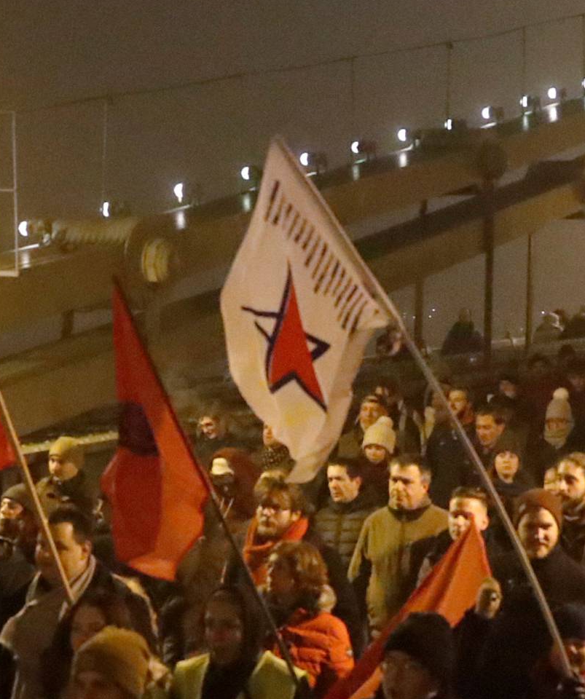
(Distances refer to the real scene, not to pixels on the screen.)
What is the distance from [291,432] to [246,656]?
0.69 meters

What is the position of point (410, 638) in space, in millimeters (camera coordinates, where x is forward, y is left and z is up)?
(4843, -279, -684)

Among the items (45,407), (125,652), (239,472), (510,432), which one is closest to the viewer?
(125,652)

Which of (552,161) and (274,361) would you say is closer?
(274,361)

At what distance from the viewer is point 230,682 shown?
17.6ft

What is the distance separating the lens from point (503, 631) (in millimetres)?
6474

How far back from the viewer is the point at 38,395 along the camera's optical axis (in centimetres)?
1590

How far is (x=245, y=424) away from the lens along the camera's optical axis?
47.8ft

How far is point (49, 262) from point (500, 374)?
5.00m

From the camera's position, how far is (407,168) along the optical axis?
25.0m

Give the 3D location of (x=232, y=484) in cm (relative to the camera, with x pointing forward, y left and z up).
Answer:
(920, 27, -61)

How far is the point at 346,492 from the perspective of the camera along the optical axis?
9.13 m

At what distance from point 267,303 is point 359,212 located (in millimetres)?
18363

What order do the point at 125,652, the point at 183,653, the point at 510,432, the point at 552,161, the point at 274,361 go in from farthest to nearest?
the point at 552,161 > the point at 510,432 > the point at 183,653 > the point at 274,361 > the point at 125,652

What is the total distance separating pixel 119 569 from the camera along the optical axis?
9226 mm

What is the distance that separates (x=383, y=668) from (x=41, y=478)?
7.25 metres

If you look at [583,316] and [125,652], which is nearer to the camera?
[125,652]

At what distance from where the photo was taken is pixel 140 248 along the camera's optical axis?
17452mm

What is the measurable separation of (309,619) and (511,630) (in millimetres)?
657

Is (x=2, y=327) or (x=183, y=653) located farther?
(x=2, y=327)

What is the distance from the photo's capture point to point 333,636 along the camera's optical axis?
660cm

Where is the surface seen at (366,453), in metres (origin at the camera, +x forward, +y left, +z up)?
(10.20, -0.37, -0.52)

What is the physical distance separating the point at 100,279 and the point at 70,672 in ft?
37.2
